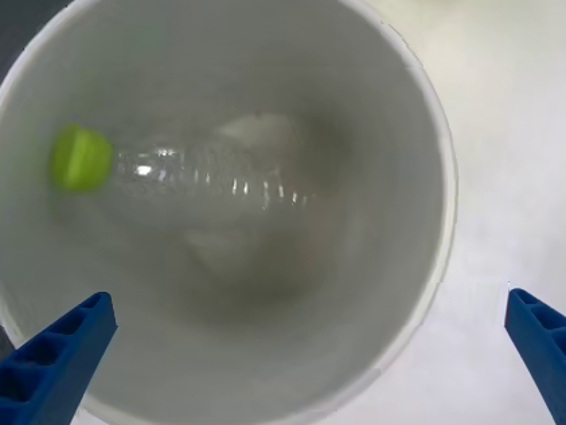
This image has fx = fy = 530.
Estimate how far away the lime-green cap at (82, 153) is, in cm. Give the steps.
Real span: about 3.4 cm
Endpoints: (67, 191), (92, 132)
Span in pixels = sqrt((92 - 67)^2 + (191 - 132)^2) = 64 px
Depth = focal length * real span / span in pixels = 530 * 3.4 / 64 = 28.2 cm
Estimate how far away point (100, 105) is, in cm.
29.0
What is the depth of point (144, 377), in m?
0.240
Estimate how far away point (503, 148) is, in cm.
44.9
